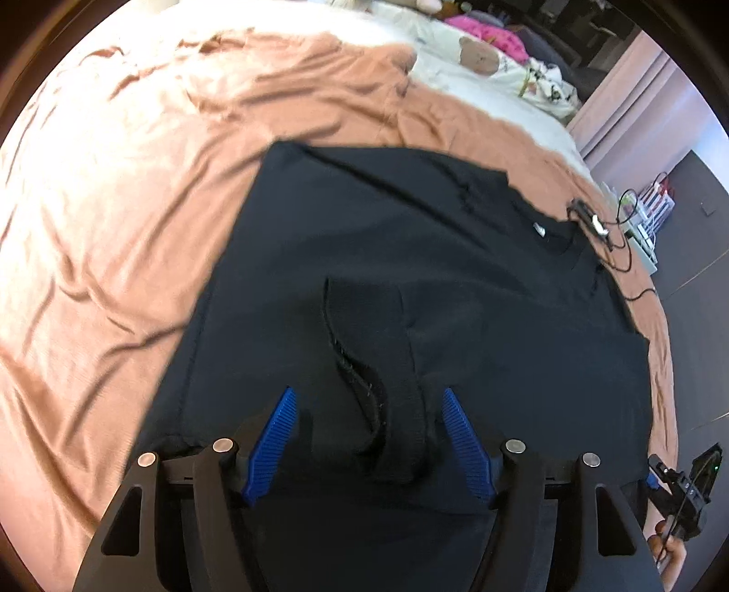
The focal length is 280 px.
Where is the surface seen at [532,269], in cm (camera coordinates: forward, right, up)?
(23.9, 16.4, 4.5)

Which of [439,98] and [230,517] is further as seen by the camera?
[439,98]

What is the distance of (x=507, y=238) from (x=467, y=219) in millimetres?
51

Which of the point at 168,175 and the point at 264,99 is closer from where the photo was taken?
the point at 168,175

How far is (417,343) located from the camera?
0.543 feet

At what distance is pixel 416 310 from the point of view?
0.574ft

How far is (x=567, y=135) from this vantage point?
0.737 meters

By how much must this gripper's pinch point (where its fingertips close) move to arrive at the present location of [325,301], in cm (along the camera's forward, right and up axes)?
(2.7, -2.3, 4.2)

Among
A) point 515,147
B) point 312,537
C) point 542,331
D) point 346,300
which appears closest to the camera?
point 312,537

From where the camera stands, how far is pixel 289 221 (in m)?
0.175

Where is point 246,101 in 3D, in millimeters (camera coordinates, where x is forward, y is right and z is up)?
(212, -129, 228)

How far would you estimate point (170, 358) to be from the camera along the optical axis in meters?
0.124

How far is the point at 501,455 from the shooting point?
0.216ft

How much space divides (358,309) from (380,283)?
25 millimetres

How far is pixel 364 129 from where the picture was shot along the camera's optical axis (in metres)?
0.242

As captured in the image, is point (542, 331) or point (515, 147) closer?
point (542, 331)

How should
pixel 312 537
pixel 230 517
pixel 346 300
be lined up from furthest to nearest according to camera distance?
1. pixel 346 300
2. pixel 312 537
3. pixel 230 517

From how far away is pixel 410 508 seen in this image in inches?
5.01

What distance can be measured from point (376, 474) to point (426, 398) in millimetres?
51

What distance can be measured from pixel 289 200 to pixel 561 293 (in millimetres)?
275

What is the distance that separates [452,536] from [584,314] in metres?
0.266

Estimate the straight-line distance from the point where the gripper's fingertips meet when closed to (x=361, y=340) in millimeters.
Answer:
31

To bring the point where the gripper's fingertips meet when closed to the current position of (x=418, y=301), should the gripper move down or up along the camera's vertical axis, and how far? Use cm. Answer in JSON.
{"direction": "up", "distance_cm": 4.4}

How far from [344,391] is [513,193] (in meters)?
0.284

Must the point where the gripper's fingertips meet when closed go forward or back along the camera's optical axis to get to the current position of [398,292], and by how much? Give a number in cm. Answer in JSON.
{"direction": "forward", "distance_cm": 4.5}

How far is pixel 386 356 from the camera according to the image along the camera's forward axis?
15.2cm

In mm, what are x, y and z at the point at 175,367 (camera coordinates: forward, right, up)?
(116, -97, -27)
